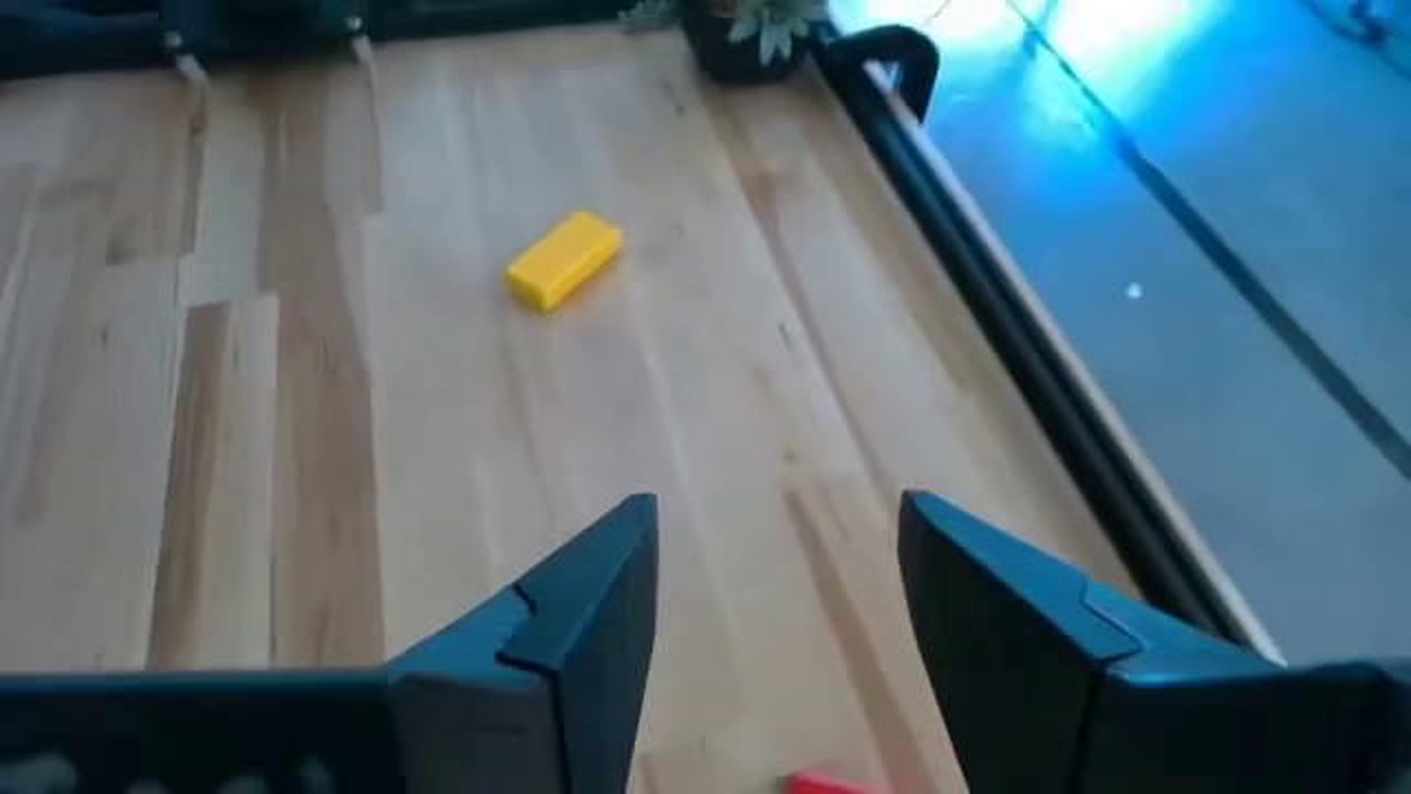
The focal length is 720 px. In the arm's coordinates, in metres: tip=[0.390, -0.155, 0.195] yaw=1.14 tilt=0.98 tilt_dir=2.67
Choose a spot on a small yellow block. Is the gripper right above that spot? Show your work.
Small yellow block: at (569, 254)
Going straight down, the gripper lands at: (712, 753)
Offset right in the picture ≈ -0.081 m
Offset up in the picture ≈ 0.240 m
Picture right, in the arm's axes = (cos(yaw), sin(yaw)) = (cos(1.14), sin(1.14)) = (0.418, 0.909)
Picture up, in the arm's axes = (-sin(yaw), cos(yaw)) = (-0.909, 0.418)
Move = offset right × picture right + offset up × picture up = -0.081 × (0.418, 0.909) + 0.240 × (-0.909, 0.418) = (-0.252, 0.027) m
New position = tip + move = (0.390, -0.155) + (-0.252, 0.027) = (0.138, -0.128) m
Distance to move = √((-0.252)² + 0.027²) = 0.253 m
Lined up (within 0.02 m)? 0.253 ≥ 0.02, so no
